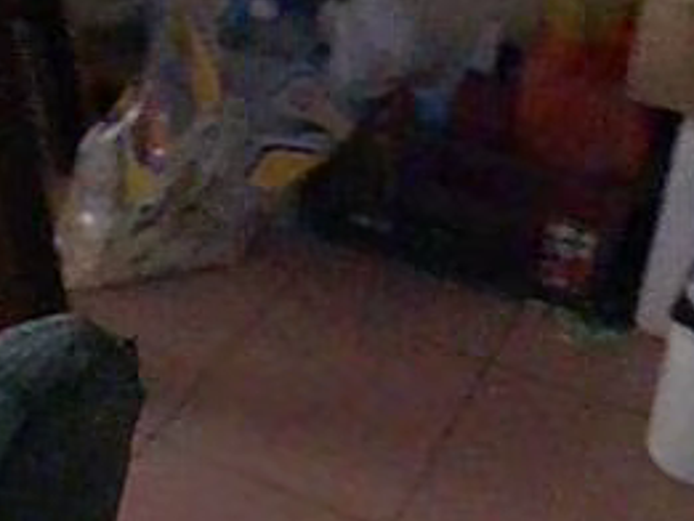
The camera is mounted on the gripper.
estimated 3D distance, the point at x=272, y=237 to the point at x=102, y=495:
1.292 m
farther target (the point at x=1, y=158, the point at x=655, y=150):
the point at x=655, y=150
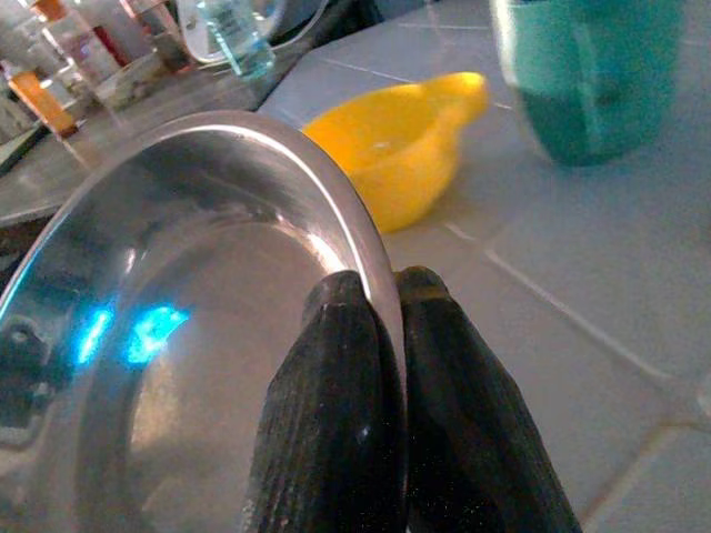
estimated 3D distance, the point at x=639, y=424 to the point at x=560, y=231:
0.096 m
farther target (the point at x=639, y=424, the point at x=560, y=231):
the point at x=560, y=231
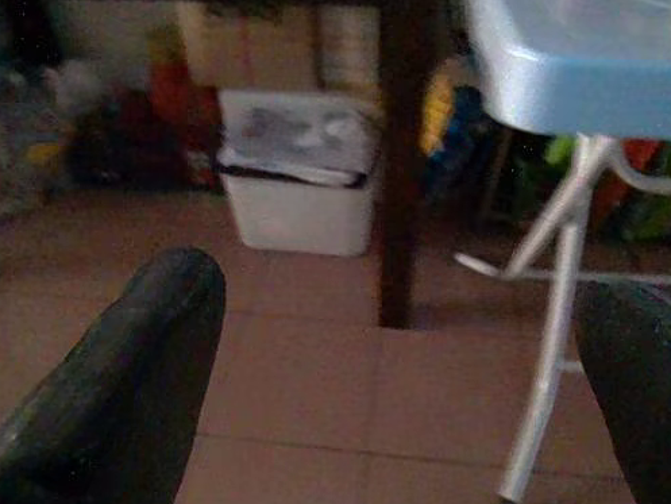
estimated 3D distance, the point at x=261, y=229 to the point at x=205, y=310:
1.108 m
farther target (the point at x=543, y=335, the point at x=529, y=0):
the point at x=543, y=335
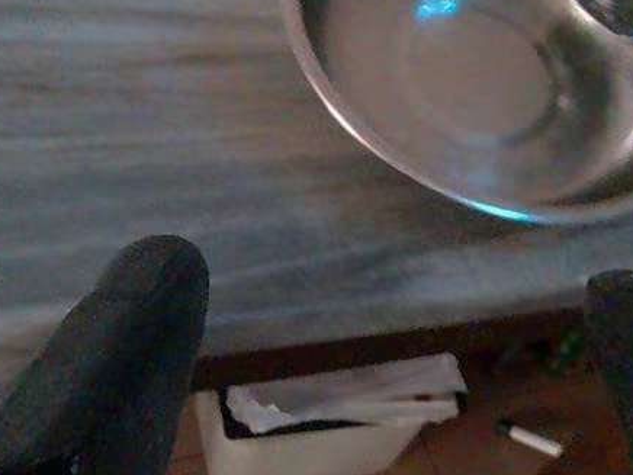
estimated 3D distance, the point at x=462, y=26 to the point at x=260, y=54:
0.086 m
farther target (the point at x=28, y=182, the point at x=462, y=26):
the point at x=462, y=26
